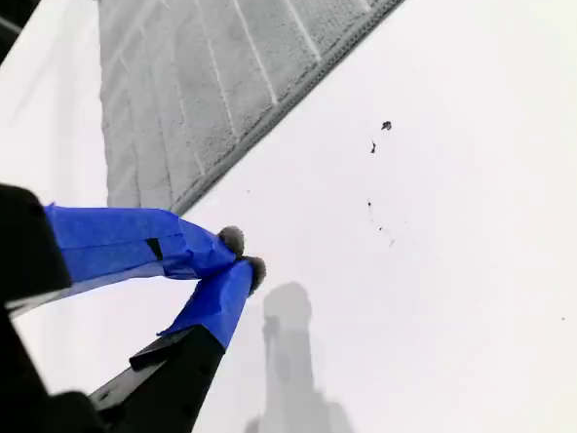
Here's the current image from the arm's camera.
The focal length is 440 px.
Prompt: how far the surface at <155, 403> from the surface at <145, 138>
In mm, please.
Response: 217

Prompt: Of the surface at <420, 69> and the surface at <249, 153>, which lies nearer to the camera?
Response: surface at <420, 69>

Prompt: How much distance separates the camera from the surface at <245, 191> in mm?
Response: 193

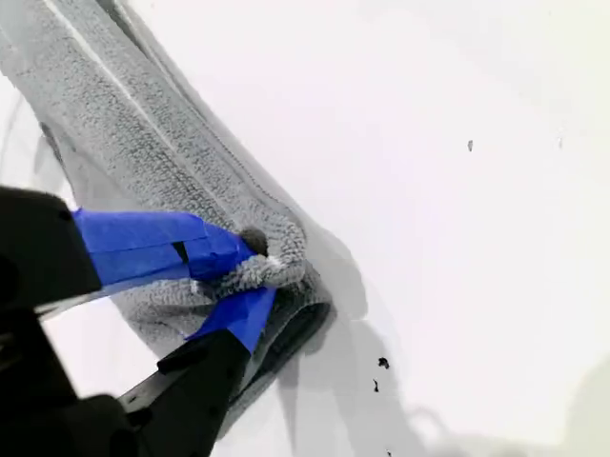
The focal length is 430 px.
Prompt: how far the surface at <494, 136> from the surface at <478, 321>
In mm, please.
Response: 46

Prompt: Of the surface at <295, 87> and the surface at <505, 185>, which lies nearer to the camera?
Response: surface at <505, 185>

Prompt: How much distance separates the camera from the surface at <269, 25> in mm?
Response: 137

